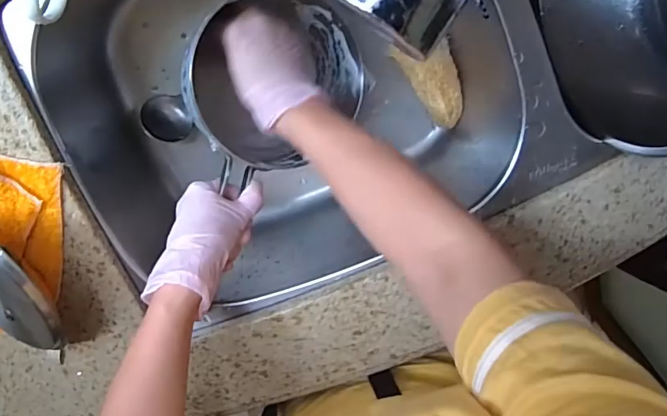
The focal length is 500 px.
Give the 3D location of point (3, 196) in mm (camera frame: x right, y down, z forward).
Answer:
(-301, -6, 386)

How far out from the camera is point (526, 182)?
447 millimetres

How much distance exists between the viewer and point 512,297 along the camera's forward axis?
26.7 centimetres

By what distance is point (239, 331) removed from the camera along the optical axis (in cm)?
46.8

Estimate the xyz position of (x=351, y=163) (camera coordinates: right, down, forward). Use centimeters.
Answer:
(1.4, -3.4, 38.3)

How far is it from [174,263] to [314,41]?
0.302 m

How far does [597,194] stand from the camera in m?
0.442

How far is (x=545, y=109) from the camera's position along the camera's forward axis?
42.0 cm

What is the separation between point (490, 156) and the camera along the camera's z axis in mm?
478

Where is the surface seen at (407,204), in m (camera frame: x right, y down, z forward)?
(0.053, -0.002, 0.352)

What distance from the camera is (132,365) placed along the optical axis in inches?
13.75

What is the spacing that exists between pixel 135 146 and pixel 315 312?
0.305m

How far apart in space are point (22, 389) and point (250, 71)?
46.7cm

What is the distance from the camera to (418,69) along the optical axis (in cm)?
53.7

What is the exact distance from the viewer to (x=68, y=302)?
448mm
